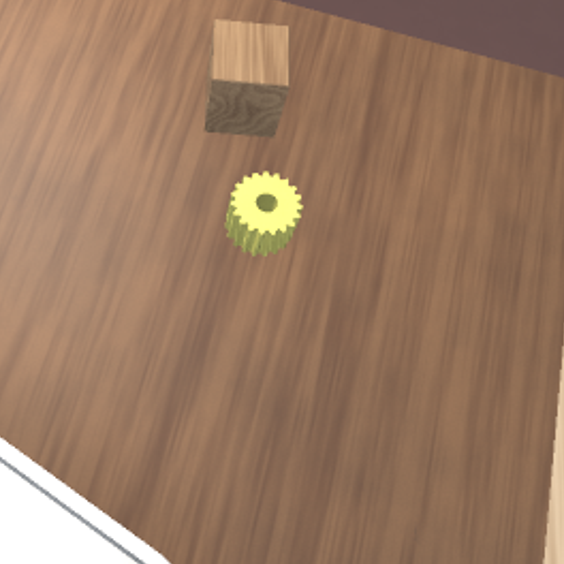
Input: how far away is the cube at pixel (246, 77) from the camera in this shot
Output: Around 0.29 metres
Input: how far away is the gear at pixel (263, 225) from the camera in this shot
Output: Around 0.28 metres
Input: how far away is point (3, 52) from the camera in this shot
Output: Around 0.32 metres
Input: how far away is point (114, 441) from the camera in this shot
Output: Around 0.24 metres
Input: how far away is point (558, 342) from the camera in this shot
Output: Around 0.30 metres
